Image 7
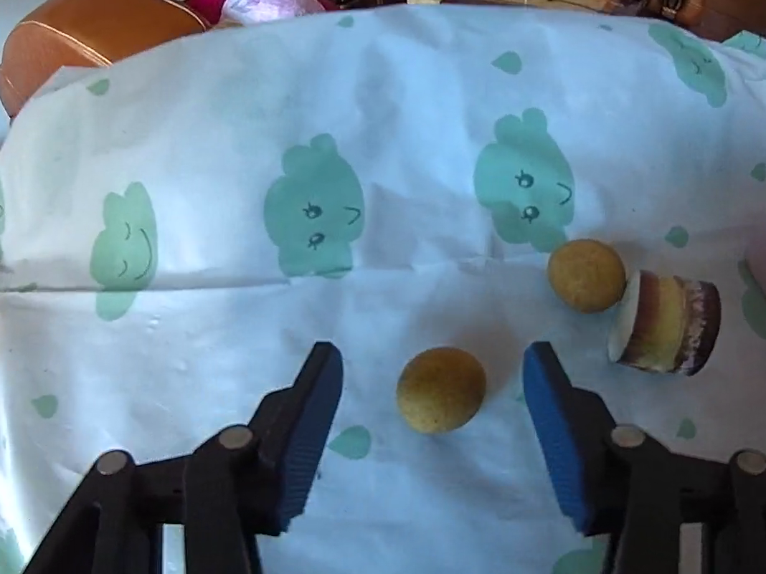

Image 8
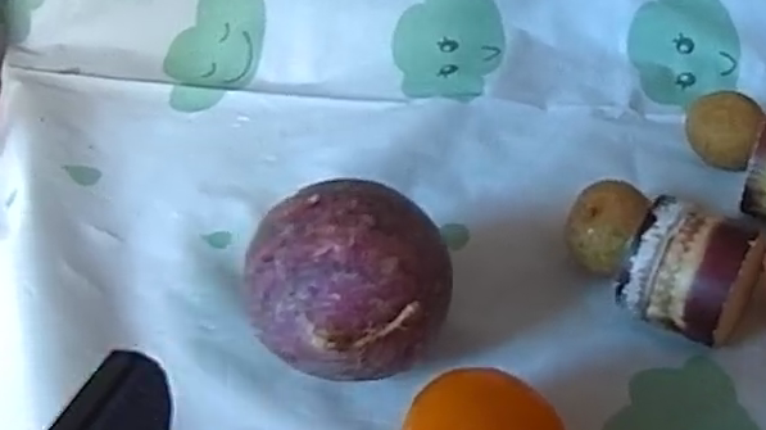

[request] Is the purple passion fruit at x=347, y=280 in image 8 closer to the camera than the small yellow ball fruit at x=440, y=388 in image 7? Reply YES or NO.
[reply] NO.
